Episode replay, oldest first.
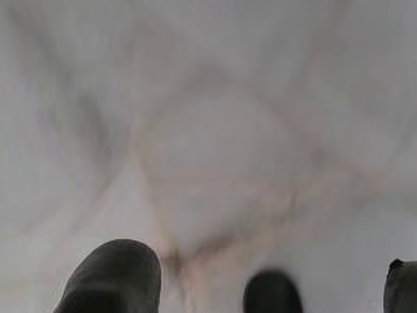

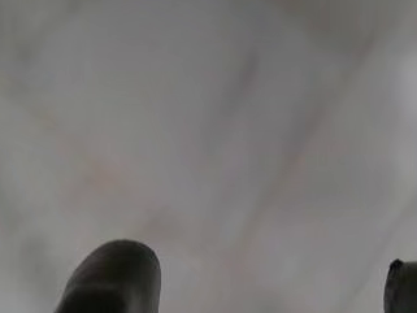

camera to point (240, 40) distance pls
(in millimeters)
806 millimetres
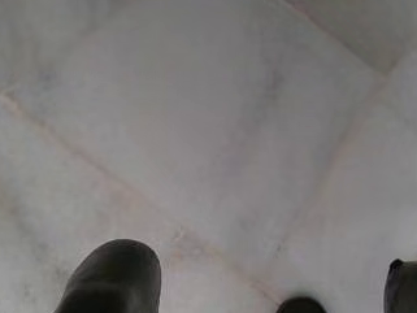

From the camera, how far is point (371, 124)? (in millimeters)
637 millimetres
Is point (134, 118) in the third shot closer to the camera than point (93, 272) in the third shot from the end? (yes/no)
No
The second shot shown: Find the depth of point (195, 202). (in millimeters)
649 millimetres
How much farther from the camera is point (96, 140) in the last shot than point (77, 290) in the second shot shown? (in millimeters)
576 millimetres
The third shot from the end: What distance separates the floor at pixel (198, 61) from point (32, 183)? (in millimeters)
255 millimetres
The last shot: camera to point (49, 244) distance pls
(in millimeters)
636 millimetres
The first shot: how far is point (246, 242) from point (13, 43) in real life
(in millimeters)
383 millimetres
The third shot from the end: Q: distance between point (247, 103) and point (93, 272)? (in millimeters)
574 millimetres
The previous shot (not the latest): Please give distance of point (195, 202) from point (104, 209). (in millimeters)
111 millimetres
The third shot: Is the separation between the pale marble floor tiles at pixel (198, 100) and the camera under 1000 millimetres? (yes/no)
Yes
